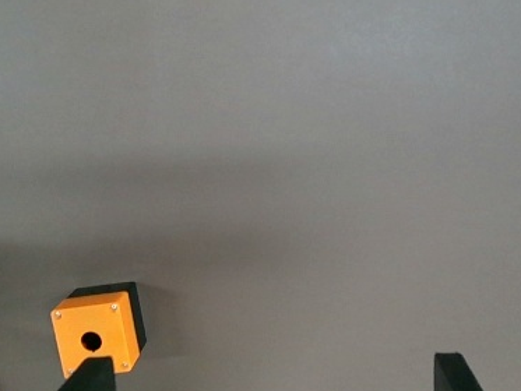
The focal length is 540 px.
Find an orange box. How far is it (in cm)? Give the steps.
Location: (98, 321)
Edges: (55, 335), (141, 325)
Apparent size = sqrt((141 - 55)**2 + (335 - 325)**2) = 87 px
Physical size ~ 8.7 cm
Distance from the camera = focal length * physical size / apparent size = 540 * 8.7 / 87 = 54.0 cm
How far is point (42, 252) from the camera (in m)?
0.610
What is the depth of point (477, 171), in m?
0.609
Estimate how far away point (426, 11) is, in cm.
58.0
